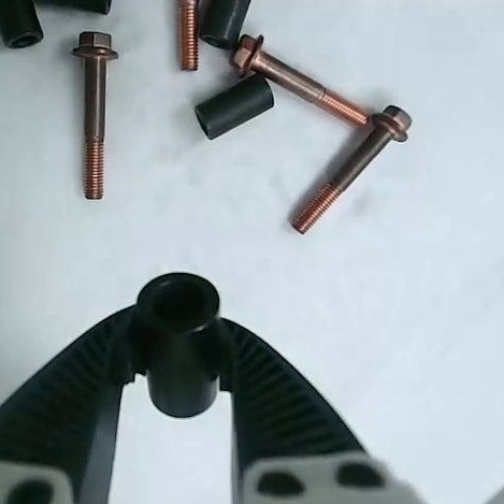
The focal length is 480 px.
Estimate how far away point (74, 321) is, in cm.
24.5
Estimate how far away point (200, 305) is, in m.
0.12
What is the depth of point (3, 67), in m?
0.22
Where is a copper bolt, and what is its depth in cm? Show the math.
Position in the image: (94, 48)
Opposite edges: (95, 32), (95, 199)
Span in pixels = 199 - 32 = 167 px
Physical span ~ 7.1 cm
Depth = focal length * physical span / span in pixels = 480 * 7.1 / 167 = 20.4 cm
